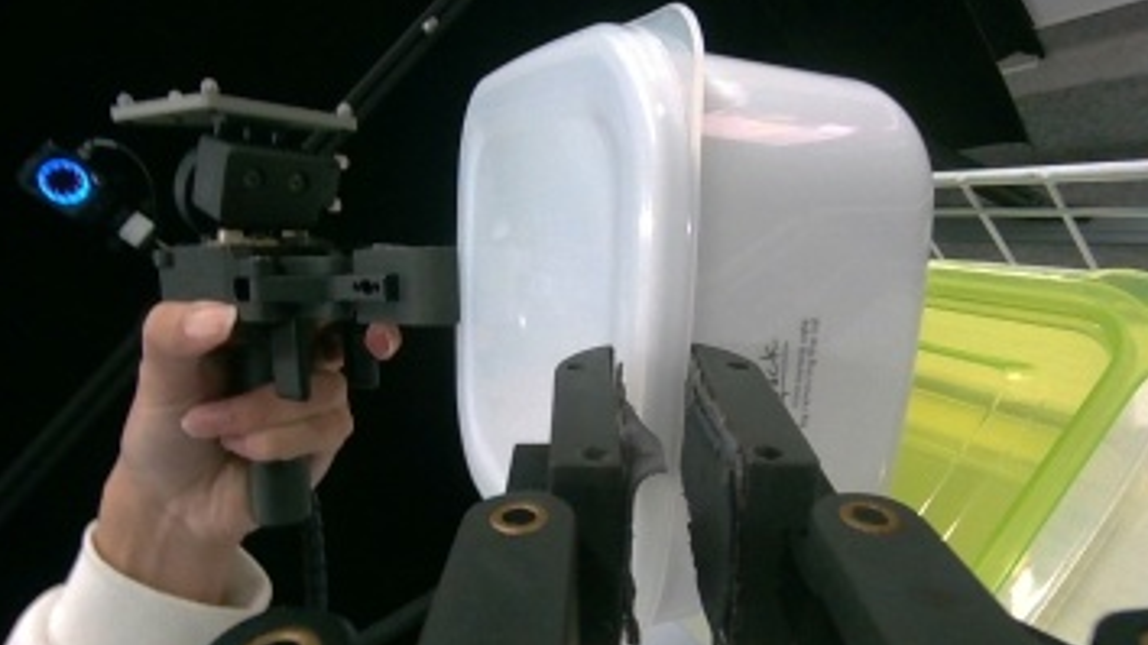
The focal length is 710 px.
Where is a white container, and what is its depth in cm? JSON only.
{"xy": [695, 189], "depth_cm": 10.3}
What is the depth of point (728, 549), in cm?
8.0
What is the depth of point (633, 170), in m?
0.10
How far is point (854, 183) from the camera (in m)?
0.14
